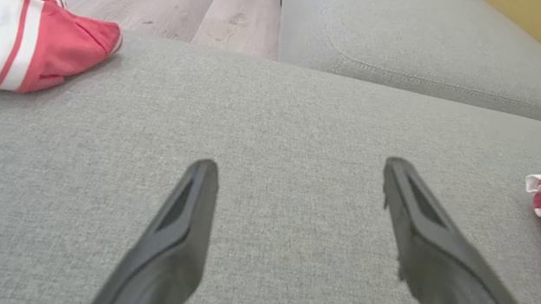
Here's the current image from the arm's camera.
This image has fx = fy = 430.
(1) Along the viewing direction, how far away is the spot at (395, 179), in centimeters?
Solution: Approx. 9.5 centimeters.
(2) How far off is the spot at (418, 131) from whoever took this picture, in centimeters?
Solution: Approx. 36.4 centimeters.
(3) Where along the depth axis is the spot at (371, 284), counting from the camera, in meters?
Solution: Approx. 0.223 meters.
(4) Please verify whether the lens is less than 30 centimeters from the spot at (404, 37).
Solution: No.
